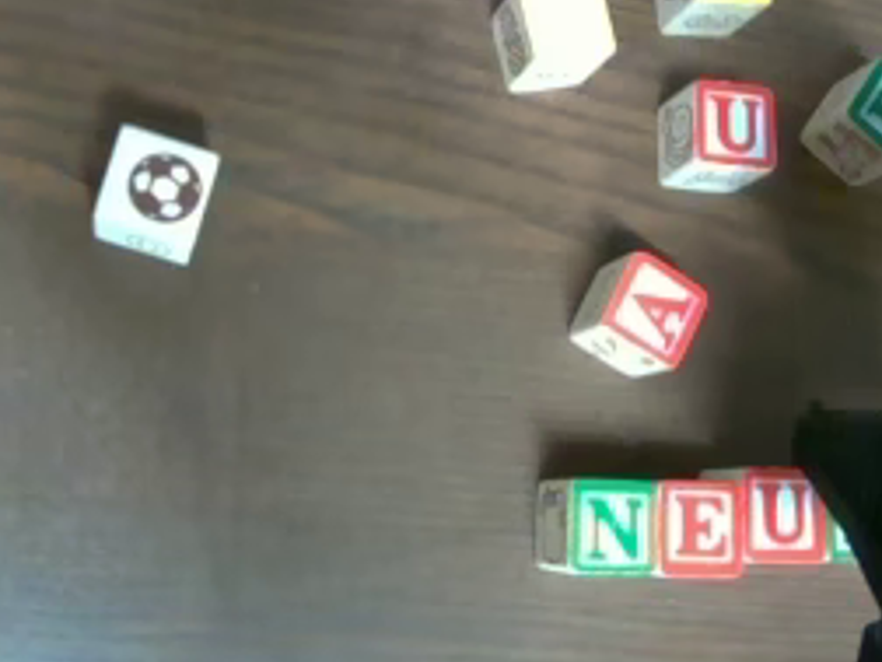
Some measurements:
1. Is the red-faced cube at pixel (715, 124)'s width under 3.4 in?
Yes.
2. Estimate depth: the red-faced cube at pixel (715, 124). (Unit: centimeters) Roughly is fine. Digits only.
39
